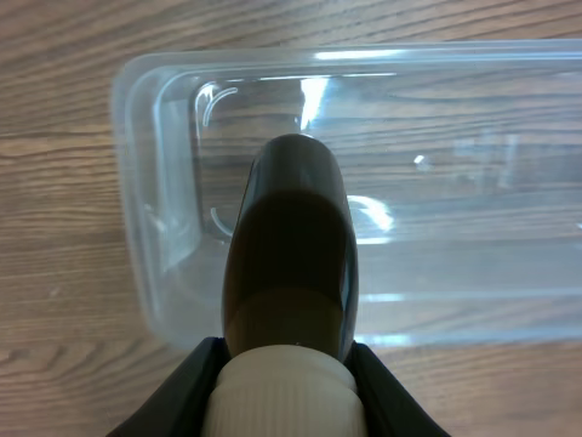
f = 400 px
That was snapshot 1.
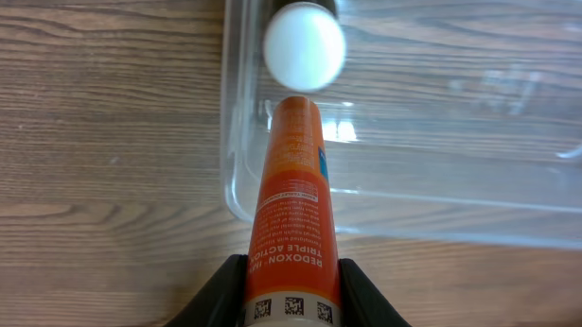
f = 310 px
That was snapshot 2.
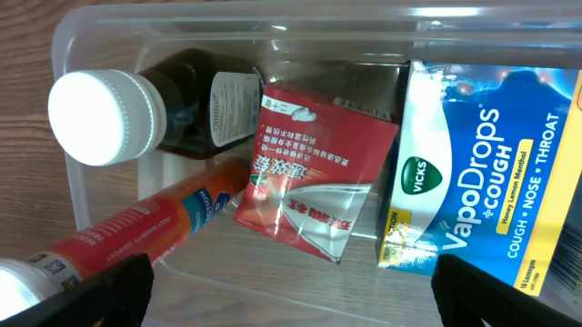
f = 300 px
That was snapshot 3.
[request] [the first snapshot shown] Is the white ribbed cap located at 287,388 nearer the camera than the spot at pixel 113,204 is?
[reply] Yes.
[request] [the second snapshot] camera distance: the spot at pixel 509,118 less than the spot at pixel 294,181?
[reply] No.
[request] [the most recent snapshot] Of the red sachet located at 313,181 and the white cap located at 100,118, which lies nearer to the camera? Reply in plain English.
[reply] The white cap.
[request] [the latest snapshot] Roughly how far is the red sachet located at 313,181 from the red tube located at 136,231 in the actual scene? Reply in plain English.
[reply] Around 8.5 centimeters.
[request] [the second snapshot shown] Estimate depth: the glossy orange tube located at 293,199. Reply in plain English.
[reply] Approximately 9.5 centimeters.
